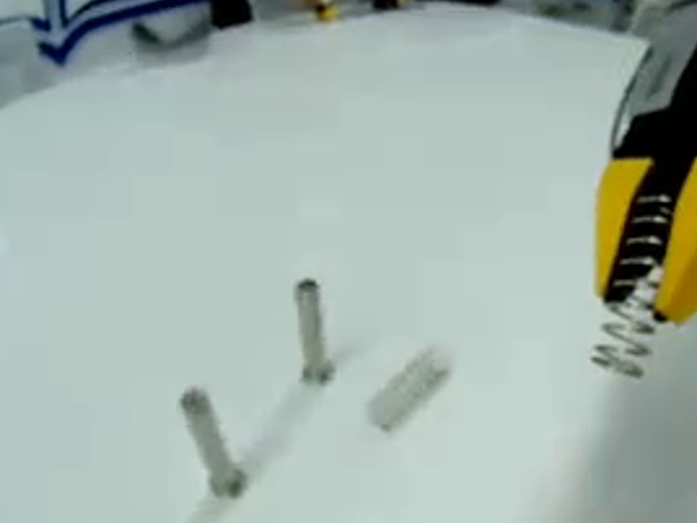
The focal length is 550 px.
Input: If I'm looking through this camera, how far away is point column 568, row 174?
Output: 49.7 centimeters
Input: What's the camera's distance to point column 11, row 322?
Output: 33.7 centimeters
Input: How far from the camera would you say point column 343, row 192 is?
Output: 46.5 centimeters
Input: Let me know whether point column 288, row 327 is farther from the camera than 14 centimeters. (yes/no)
Output: Yes
